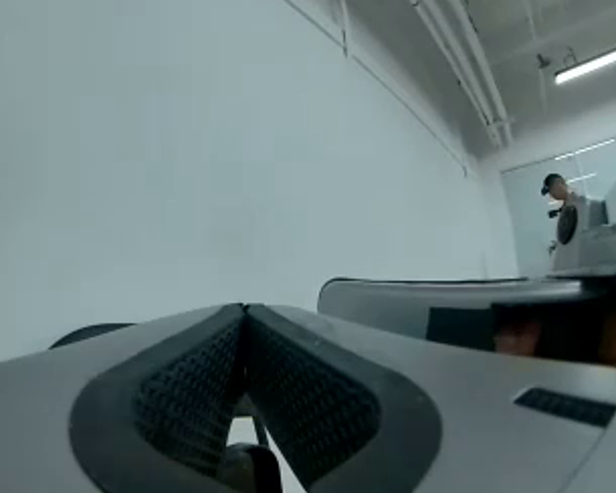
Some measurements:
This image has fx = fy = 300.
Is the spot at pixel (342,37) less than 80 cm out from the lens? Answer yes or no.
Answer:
no
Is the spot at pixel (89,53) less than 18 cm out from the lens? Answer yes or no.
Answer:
no
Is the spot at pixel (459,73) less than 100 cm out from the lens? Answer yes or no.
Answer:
no
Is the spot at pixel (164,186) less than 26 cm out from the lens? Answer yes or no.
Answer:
no
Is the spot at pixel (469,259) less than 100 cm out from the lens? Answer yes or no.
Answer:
no
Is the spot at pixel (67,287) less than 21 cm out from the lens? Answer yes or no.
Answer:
no
